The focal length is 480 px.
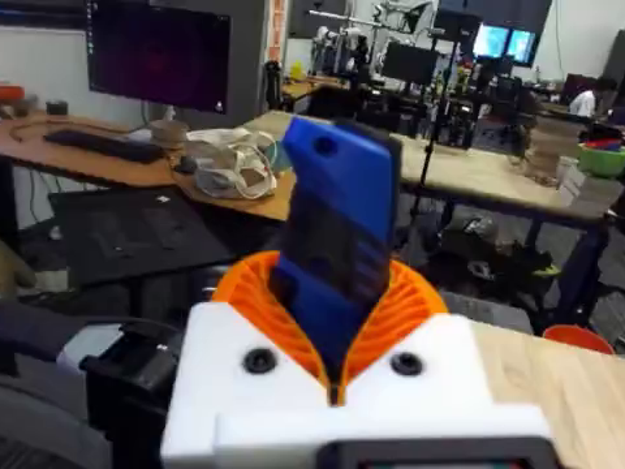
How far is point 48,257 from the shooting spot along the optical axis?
7.132 ft

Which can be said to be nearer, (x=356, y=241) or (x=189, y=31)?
(x=356, y=241)

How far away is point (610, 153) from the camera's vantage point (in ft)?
5.851

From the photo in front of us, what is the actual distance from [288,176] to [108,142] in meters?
0.626

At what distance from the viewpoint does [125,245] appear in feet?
2.812

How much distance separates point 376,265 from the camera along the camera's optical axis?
16.5 cm

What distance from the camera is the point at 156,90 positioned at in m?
1.689

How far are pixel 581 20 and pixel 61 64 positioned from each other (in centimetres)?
512.2

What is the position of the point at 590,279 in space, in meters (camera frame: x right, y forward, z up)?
(1.123, 1.902, -0.182)

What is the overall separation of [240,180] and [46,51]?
129.0 centimetres

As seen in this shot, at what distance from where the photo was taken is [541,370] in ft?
2.556

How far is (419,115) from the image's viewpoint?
11.734 feet

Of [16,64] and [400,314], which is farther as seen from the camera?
[16,64]

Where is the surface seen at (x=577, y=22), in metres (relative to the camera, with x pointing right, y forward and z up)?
(2.825, 4.980, 2.259)

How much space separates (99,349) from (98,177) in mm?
1162

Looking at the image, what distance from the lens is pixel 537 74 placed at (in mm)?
5263

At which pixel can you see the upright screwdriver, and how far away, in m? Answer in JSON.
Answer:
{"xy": [336, 248], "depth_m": 0.165}

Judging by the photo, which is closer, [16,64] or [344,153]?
[344,153]
